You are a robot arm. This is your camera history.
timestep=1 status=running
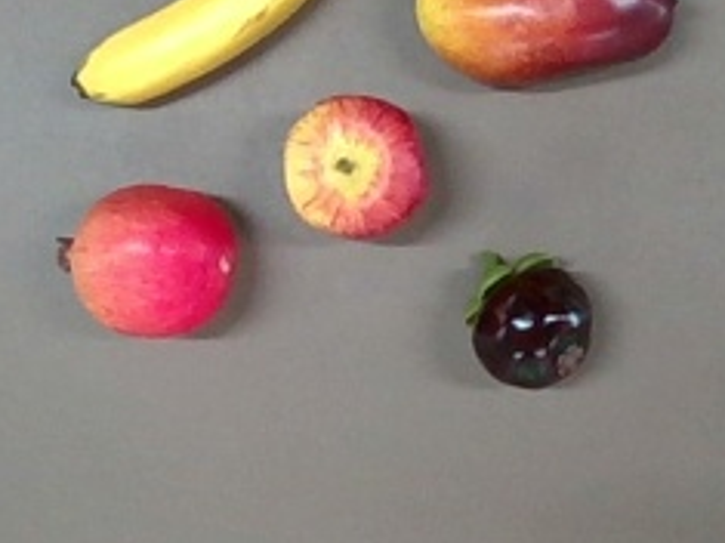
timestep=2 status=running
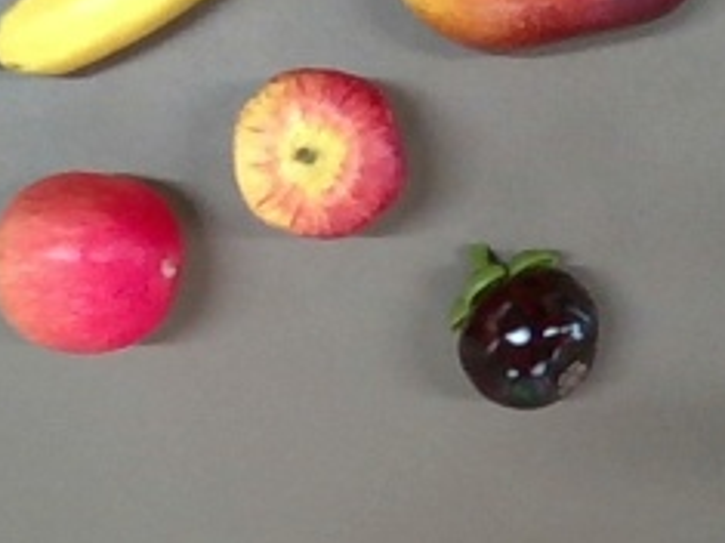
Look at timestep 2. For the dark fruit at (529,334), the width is 6 centimetres.
